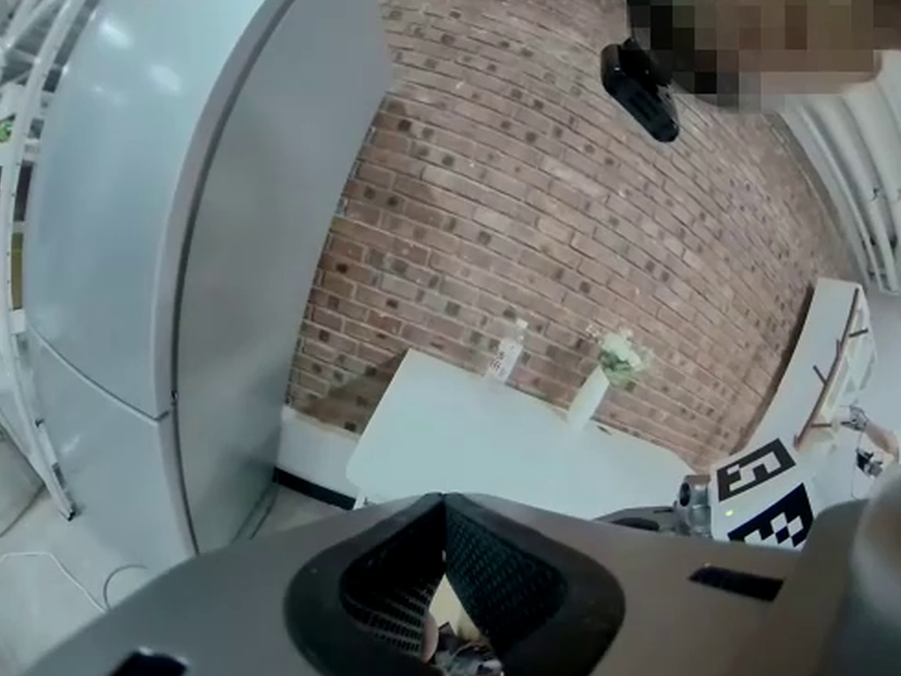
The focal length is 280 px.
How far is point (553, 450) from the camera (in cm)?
61.9
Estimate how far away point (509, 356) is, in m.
0.756
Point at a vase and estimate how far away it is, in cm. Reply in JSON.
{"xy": [592, 391], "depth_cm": 76.0}
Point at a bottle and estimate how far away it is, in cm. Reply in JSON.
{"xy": [511, 347], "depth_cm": 75.1}
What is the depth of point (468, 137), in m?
0.688
